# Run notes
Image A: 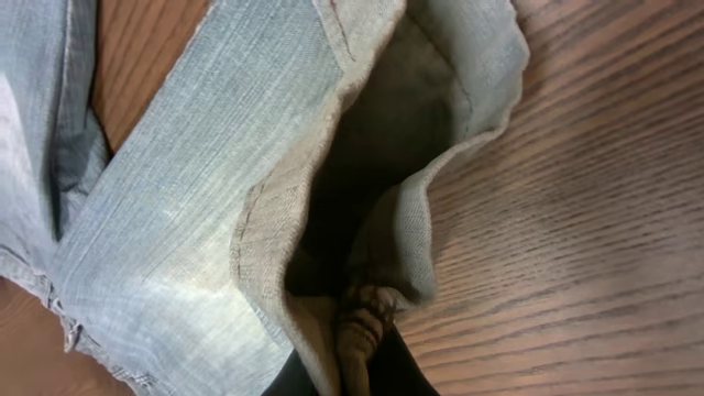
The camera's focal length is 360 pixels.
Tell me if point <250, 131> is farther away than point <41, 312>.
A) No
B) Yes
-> A) No
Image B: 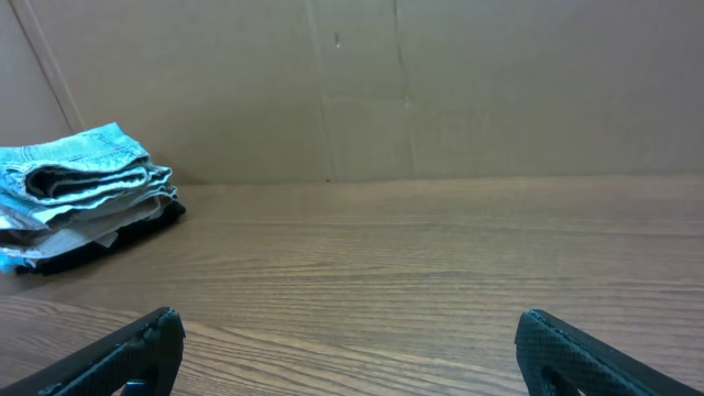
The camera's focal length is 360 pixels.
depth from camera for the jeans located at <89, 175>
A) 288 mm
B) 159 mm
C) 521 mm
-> C) 521 mm
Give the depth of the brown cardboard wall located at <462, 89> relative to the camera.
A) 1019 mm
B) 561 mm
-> B) 561 mm
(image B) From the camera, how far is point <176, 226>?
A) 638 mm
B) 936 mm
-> A) 638 mm
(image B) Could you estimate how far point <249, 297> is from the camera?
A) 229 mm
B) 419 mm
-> B) 419 mm
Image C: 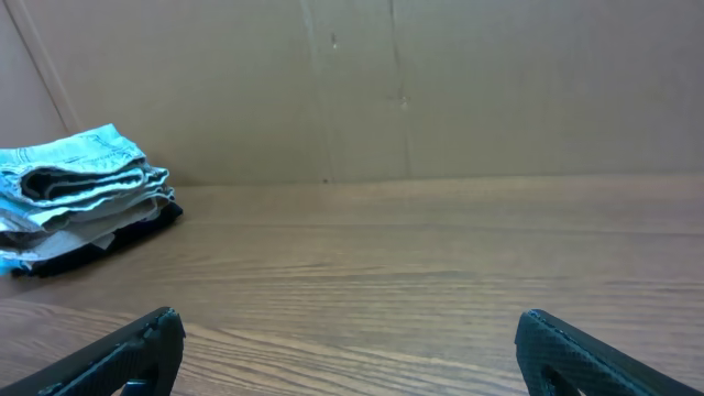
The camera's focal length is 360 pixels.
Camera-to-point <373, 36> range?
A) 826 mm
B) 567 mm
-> B) 567 mm
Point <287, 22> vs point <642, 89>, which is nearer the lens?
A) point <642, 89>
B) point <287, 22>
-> A) point <642, 89>
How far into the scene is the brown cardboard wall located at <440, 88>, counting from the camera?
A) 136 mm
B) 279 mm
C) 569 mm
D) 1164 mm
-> C) 569 mm
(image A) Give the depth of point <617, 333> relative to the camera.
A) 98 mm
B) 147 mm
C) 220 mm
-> B) 147 mm
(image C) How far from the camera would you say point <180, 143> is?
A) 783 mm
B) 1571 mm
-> A) 783 mm
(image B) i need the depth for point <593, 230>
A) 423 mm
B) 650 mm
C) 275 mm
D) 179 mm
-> A) 423 mm
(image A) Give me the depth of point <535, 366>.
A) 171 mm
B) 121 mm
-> A) 171 mm
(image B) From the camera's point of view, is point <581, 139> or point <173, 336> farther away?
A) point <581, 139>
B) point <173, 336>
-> A) point <581, 139>
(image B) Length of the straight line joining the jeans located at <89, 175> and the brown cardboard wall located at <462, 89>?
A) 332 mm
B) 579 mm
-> B) 579 mm
